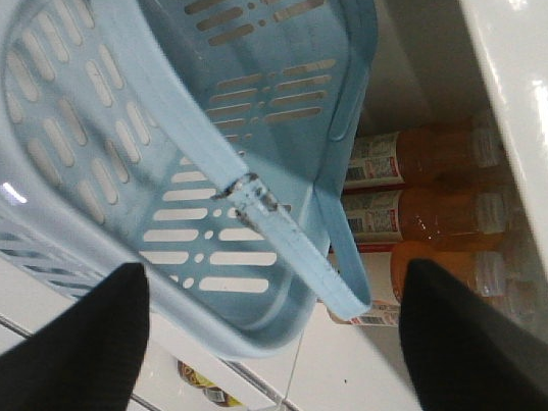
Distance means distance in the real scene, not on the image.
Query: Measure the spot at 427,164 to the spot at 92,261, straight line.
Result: 41.8 cm.
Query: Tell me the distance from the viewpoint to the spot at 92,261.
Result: 18.5 cm.
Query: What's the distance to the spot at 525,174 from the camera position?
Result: 17.4 cm.
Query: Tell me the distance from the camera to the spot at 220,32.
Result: 40.9 cm.
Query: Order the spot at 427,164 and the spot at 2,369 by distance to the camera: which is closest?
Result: The spot at 2,369.
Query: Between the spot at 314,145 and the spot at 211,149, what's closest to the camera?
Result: The spot at 211,149.
